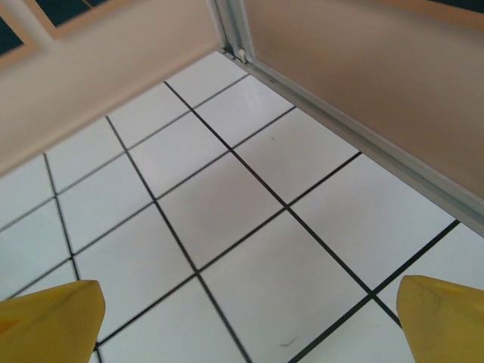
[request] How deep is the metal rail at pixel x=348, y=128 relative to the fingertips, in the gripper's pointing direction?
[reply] 0.259m
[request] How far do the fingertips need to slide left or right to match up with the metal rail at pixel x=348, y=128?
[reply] right: 0.116m
